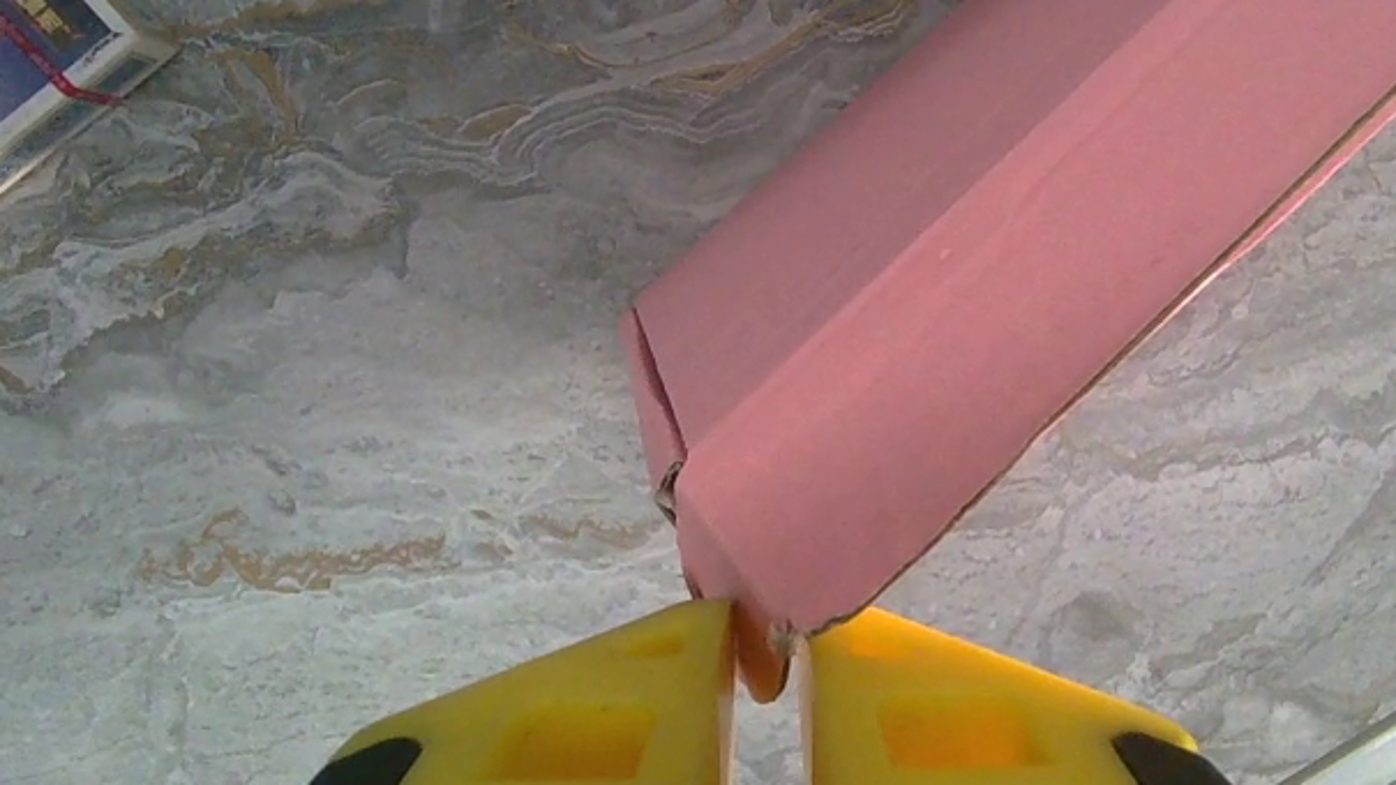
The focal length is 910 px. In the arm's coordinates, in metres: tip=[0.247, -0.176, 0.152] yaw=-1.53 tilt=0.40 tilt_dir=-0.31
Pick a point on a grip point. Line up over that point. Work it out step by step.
Grip point: at (769, 640)
Going straight down, the gripper lands at: (762, 647)
Gap right in the picture ≈ 0.000 m
Gap up in the picture ≈ 0.003 m
Picture right, in the arm's axes = (cos(yaw), sin(yaw)) = (cos(-1.53), sin(-1.53)) = (0.041, -0.999)
Picture up, in the arm's axes = (-sin(yaw), cos(yaw)) = (0.999, 0.041)
Move = gap right × picture right + gap up × picture up = 0.000 × (0.041, -0.999) + 0.003 × (0.999, 0.041) = (0.003, 0.000) m
New position = tip + move = (0.247, -0.176) + (0.003, 0.000) = (0.250, -0.176) m
Length of the move = √(0.003² + 0.000²) = 0.003 m
Lined up to begin with (within 0.02 m)? 0.003 < 0.02, so yes
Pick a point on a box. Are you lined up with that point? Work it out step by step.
Box: at (1039, 213)
Going straight down, the gripper lands at: (762, 647)
Gap right in the picture ≈ 0.030 m
Gap up in the picture ≈ 0.045 m
Picture right, in the arm's axes = (cos(yaw), sin(yaw)) = (cos(-1.53), sin(-1.53)) = (0.041, -0.999)
Picture up, in the arm's axes = (-sin(yaw), cos(yaw)) = (0.999, 0.041)
Move = gap right × picture right + gap up × picture up = 0.030 × (0.041, -0.999) + 0.045 × (0.999, 0.041) = (0.046, -0.028) m
New position = tip + move = (0.247, -0.176) + (0.046, -0.028) = (0.293, -0.204) m
Length of the move = √(0.046² + (-0.028)²) = 0.054 m
Lined up (within 0.02 m)? 0.054 ≥ 0.02, so no
